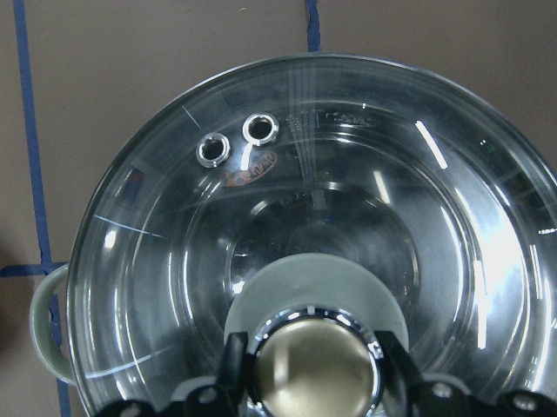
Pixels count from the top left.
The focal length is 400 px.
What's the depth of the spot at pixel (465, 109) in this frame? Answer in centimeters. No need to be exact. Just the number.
18

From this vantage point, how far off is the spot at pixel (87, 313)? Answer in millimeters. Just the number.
194

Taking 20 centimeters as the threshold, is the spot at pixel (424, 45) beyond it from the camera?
Yes

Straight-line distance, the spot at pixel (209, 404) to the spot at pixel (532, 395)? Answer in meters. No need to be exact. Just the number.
0.08

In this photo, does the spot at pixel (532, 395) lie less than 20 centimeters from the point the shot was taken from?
Yes

